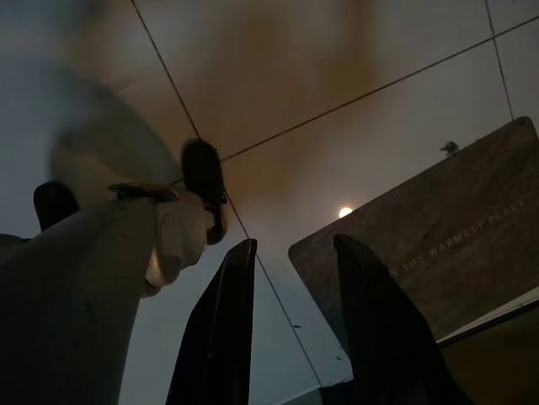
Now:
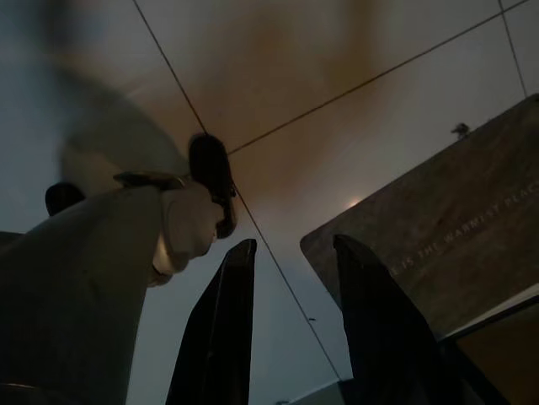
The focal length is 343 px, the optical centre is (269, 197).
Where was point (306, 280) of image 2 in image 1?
[292, 288]
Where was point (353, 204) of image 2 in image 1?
[341, 216]
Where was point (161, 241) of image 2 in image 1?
[154, 254]
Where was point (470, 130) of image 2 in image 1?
[458, 148]
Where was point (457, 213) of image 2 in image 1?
[443, 228]
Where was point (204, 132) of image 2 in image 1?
[198, 138]
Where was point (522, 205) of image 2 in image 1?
[504, 223]
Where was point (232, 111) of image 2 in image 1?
[227, 119]
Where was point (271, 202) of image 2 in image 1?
[262, 210]
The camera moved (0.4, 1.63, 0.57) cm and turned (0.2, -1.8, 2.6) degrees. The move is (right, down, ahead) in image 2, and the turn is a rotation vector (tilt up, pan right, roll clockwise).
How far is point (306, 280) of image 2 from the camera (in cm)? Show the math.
In image 1: (292, 288)
Lens distortion: small
Corrected for the turn = (292, 288) rotated by (-0.2, 1.8, -2.6) degrees = (307, 288)
Shift in y = 288 - 280 = 8 px, too small to triangulate
Estimated depth ~ 65.0 cm
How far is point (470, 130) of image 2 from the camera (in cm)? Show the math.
In image 1: (458, 148)
Lens distortion: small
Corrected for the turn = (458, 148) rotated by (-0.2, 1.8, -2.6) degrees = (470, 139)
Shift in y = 139 - 130 = 9 px, too small to triangulate
Estimated depth ~ 60.1 cm
